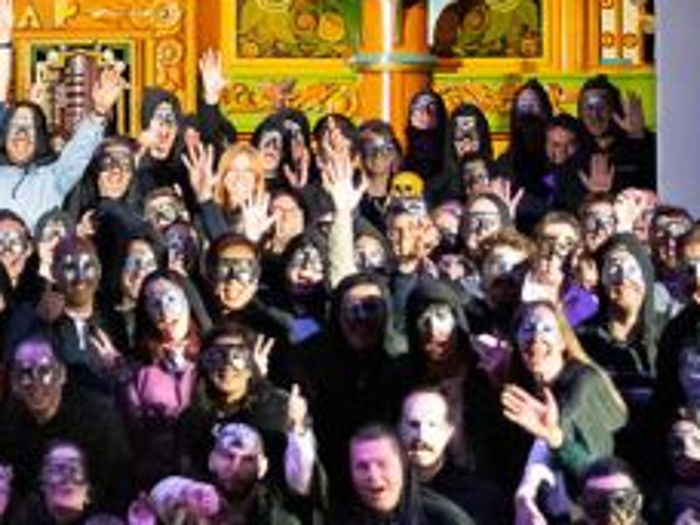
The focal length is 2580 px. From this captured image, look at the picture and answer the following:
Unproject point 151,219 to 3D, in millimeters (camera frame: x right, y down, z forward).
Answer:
(-625, -138, 8220)

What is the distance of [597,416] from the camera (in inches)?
266

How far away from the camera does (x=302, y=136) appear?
9.37m

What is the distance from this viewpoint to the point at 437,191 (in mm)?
9536

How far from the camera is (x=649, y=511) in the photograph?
6634 millimetres

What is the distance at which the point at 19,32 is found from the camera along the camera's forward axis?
1256cm

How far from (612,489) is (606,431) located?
78 cm

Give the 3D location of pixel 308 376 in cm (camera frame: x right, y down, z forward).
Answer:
(-11, 31, 711)

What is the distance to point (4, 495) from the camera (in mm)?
6093

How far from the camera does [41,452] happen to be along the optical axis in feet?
21.5

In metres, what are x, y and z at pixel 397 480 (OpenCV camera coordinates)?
(0.11, 0.52, 6.21)

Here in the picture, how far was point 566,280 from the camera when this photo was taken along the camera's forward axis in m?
7.91

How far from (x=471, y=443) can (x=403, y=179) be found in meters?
3.55

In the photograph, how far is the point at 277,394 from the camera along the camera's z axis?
6.82 metres
